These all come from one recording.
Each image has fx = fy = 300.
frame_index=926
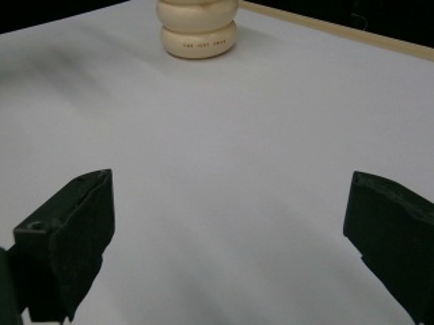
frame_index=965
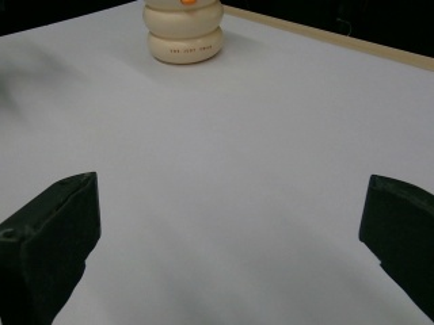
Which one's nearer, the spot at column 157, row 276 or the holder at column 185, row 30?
The spot at column 157, row 276.
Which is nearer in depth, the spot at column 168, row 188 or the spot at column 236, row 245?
The spot at column 236, row 245.
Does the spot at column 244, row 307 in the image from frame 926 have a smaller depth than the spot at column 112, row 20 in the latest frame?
Yep.
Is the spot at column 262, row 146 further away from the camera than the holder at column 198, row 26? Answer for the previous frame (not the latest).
Nope.
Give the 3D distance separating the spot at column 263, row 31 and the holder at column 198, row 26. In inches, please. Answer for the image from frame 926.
5.2 inches.
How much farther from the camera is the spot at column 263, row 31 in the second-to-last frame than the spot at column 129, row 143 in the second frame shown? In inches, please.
6.7 inches.
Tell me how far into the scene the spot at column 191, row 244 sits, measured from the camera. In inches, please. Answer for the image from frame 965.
7.4 inches.
